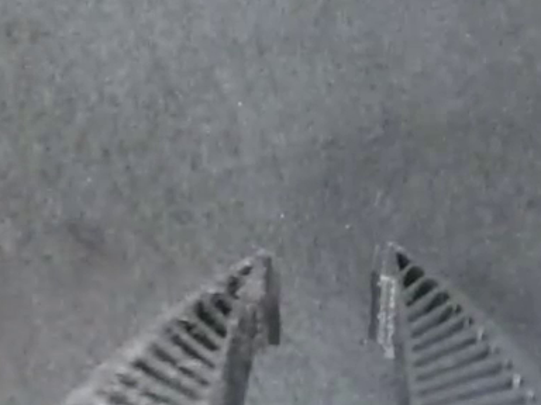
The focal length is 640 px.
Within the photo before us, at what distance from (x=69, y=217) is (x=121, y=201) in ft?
0.041

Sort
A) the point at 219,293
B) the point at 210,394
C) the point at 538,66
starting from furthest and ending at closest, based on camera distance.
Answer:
the point at 538,66
the point at 219,293
the point at 210,394

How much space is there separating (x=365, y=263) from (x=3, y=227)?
0.278 ft

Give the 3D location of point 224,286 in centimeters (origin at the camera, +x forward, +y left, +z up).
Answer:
(11.7, 0.8, -1.5)

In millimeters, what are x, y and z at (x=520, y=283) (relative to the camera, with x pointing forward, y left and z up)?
(144, -58, -19)

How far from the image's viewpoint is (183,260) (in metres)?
0.152

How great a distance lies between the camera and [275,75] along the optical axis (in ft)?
0.489

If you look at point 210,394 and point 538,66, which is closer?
point 210,394

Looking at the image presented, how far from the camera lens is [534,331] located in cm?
14.4

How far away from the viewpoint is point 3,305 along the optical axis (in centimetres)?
15.6

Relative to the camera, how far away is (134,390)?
9.4 centimetres

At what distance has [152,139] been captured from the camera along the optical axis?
0.152 meters

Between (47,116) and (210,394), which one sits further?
(47,116)

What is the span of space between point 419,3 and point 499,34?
2.0cm

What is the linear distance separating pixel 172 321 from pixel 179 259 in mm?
46

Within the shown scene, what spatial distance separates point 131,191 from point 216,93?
0.099ft

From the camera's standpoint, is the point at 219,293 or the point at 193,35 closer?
the point at 219,293

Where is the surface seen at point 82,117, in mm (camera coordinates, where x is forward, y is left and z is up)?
(154, 44, 20)

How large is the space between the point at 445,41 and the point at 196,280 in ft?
0.264

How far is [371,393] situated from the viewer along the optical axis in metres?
0.148

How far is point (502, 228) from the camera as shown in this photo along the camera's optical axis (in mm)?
145

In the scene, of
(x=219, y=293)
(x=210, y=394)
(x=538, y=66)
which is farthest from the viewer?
(x=538, y=66)

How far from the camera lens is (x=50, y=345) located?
155 mm
